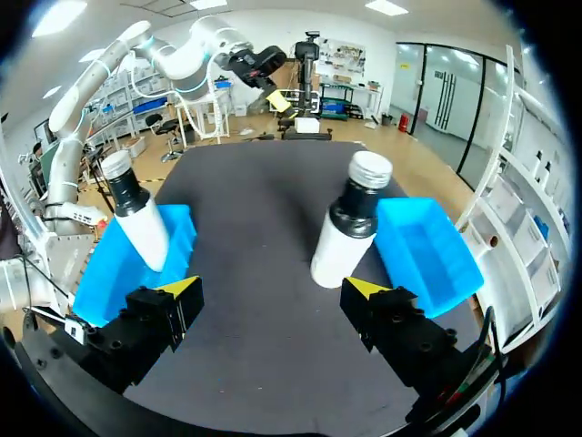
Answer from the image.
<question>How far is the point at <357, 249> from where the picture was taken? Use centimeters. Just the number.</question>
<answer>20.6</answer>
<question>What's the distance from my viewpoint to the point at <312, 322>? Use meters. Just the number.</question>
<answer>0.233</answer>
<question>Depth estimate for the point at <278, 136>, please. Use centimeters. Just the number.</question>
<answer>268.5</answer>
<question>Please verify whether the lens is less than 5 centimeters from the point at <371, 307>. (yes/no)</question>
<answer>No</answer>
